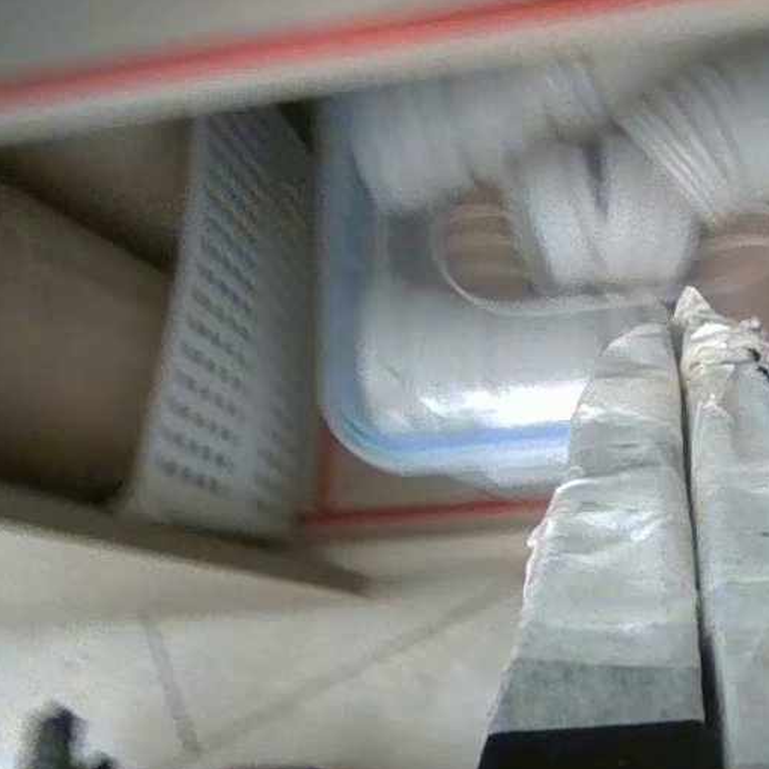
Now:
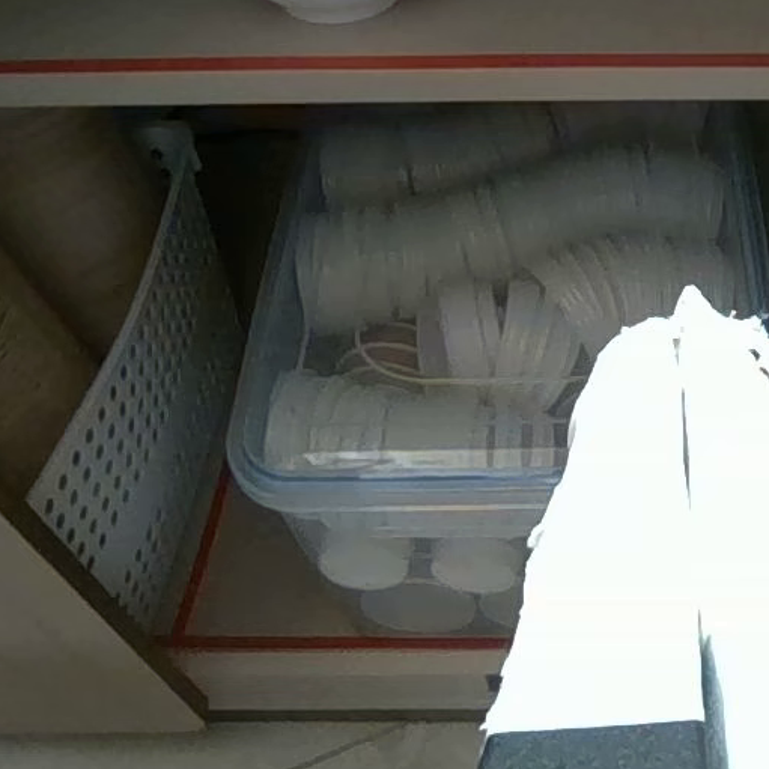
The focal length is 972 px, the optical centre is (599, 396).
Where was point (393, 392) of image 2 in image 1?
[488, 319]
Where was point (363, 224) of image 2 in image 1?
[418, 87]
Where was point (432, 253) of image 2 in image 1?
[504, 113]
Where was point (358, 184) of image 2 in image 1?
hidden
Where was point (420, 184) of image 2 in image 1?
hidden
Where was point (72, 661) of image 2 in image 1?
[230, 589]
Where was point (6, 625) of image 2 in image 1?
[159, 584]
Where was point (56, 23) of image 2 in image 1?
out of view
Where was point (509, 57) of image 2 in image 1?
out of view
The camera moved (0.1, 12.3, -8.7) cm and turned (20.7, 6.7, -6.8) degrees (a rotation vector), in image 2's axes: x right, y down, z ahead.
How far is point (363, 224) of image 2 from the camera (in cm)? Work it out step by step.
Same point in image 1: (418, 87)
Lens distortion: small
With the camera's turn undone = (418, 87) rotated by (-20.7, -6.7, 6.8) degrees = (326, 419)
Shift in y = 419 - 224 = 195 px
Pixels from centre = 419 - 396 = 23 px
Depth = (focal length · move down - pixels from centre · move ahead) / shift = (972 · 12.3 - 23 · (-8.7)) / 195 = (11955.6 - (-200.1)) / 195 = 12155.7 / 195 = 62.3 cm
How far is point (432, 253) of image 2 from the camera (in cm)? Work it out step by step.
Same point in image 1: (504, 113)
Lens distortion: small
With the camera's turn undone = (504, 113) rotated by (-20.7, -6.7, 6.8) degrees = (406, 454)
Shift in y = 454 - 253 = 201 px
Pixels from centre = 454 - 396 = 58 px
Depth = (focal length · move down - pixels from centre · move ahead) / shift = (972 · 12.3 - 58 · (-8.7)) / 201 = (11955.6 - (-504.6)) / 201 = 12460.2 / 201 = 62.0 cm
